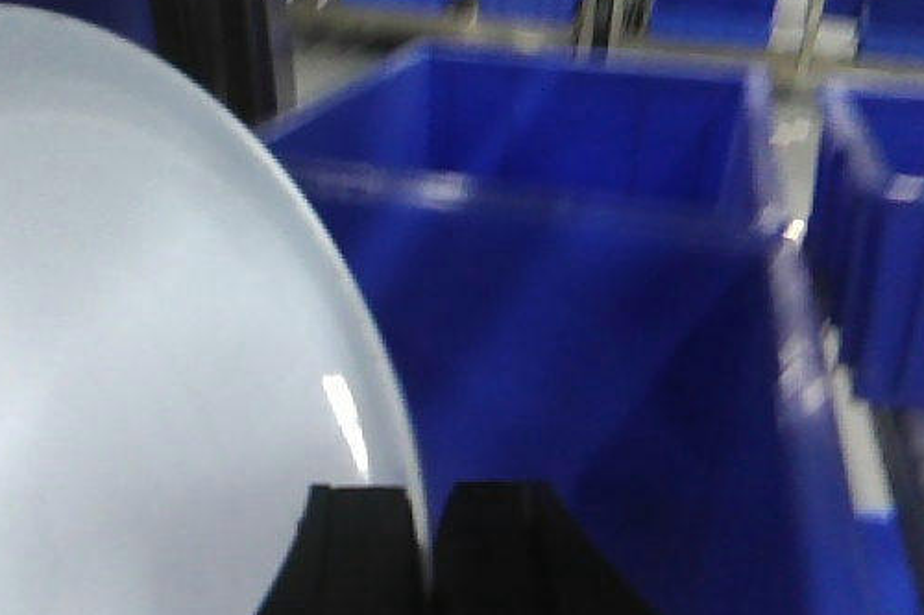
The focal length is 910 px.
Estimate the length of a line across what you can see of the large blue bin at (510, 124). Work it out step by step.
Physical size ≈ 36.6 cm
Endpoints: (314, 105), (769, 150)
Size in pixels = √((769 − 314)² + (150 − 105)²) = 457 px
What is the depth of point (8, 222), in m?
0.180
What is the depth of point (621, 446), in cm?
53.3
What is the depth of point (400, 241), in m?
0.512
